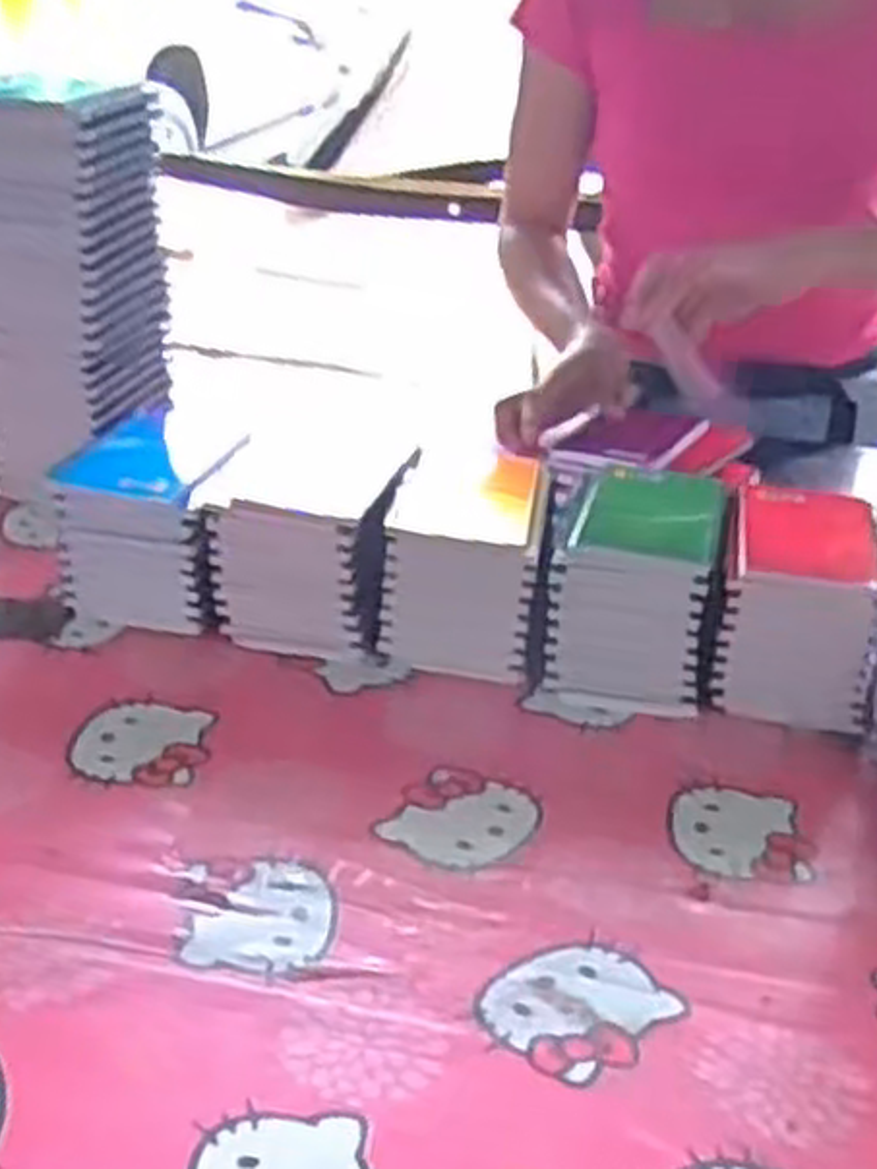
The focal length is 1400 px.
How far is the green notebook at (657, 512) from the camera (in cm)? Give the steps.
Endpoints: (580, 508), (723, 524)
Actual span ≈ 8.7 cm
Span in the image = √((723 − 580)² + (524 − 508)²) = 144 px
Distance = focal length × actual span / span in the image = 1400 × 8.7 / 144 = 84.6 cm
